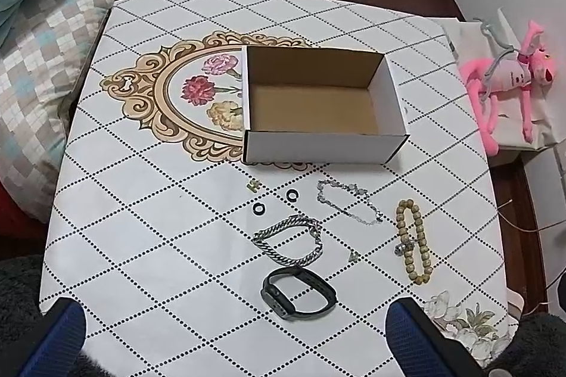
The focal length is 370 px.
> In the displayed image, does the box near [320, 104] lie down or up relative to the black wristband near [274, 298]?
up
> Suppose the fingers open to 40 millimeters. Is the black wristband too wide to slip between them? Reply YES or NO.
YES
